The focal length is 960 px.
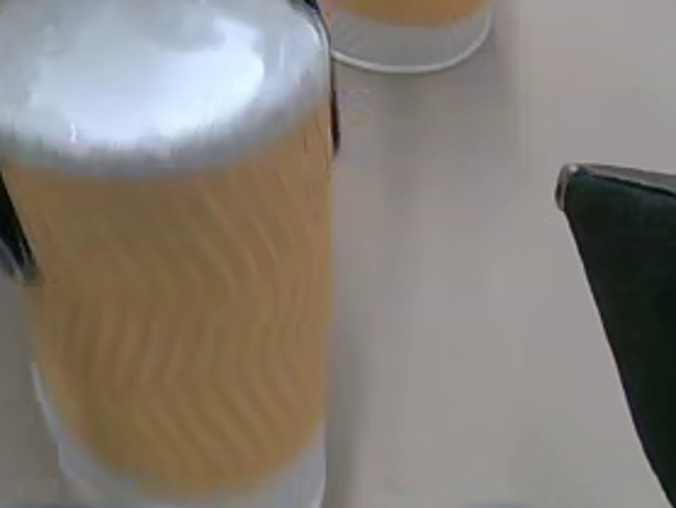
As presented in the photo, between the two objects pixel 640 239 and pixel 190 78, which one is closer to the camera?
pixel 640 239

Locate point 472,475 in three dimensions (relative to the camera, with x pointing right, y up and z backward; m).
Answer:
(0.029, -0.049, -0.229)

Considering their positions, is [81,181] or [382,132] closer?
[81,181]

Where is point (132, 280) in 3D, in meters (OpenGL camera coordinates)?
(-0.032, -0.004, -0.148)

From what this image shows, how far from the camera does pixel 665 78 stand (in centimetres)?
32.5

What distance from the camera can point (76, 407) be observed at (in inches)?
6.73

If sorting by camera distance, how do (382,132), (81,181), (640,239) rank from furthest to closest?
(382,132), (81,181), (640,239)

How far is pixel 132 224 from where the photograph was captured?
0.14 meters

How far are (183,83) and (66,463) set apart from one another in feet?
0.28

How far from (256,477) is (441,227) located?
0.351ft

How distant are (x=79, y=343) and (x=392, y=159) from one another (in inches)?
5.62

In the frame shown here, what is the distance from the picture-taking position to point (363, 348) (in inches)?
9.54

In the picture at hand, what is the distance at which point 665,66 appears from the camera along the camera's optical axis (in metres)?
0.33

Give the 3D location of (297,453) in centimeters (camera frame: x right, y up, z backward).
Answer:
(-0.8, -3.8, -19.0)

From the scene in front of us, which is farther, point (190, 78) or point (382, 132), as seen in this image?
point (382, 132)

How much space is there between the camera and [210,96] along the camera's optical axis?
142 mm

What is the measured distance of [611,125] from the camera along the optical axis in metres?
0.31

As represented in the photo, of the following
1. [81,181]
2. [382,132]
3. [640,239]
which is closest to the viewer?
[640,239]

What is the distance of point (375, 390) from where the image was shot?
23.7 cm

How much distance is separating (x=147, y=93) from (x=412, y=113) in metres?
0.16

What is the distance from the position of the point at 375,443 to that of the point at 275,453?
0.159 ft

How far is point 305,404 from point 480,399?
0.222ft

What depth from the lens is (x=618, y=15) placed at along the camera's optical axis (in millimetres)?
342
